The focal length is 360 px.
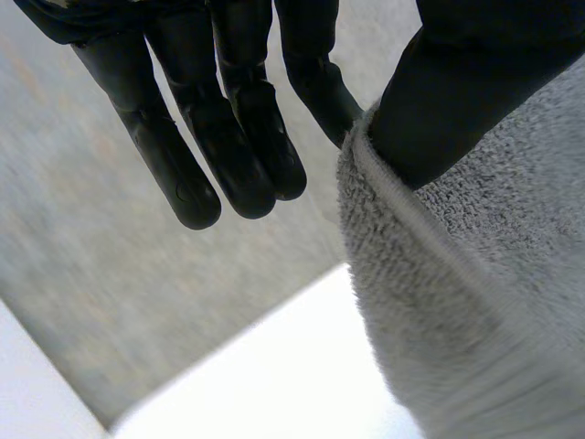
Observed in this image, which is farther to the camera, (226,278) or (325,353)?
(226,278)

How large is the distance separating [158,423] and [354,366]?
1.126ft

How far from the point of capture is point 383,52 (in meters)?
0.823

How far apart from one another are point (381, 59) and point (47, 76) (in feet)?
2.193

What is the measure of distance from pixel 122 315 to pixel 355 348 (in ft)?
1.402

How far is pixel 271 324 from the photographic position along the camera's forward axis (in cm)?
70.6

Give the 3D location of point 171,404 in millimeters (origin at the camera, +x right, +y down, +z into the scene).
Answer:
(-210, 314, 614)

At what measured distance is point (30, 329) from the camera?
602 millimetres

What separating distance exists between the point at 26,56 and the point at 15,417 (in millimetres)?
539

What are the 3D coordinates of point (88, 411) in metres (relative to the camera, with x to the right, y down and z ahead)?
(-0.360, 0.331, 0.623)

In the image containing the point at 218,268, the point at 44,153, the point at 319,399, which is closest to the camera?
the point at 319,399

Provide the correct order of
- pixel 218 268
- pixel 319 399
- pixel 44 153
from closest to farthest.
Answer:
1. pixel 319 399
2. pixel 44 153
3. pixel 218 268

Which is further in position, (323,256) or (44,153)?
(323,256)

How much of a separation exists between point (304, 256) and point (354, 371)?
1.119ft

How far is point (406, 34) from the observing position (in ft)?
2.766

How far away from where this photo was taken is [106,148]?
0.628 meters

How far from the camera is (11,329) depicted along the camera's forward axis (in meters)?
0.559

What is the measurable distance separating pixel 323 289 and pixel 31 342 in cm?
51.9

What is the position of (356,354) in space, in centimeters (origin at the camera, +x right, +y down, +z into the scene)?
(8.7, 18.3, 49.7)

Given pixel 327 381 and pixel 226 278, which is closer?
pixel 327 381

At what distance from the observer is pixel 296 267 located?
77.8 cm

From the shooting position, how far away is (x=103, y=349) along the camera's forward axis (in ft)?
2.123

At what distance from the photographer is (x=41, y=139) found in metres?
0.592
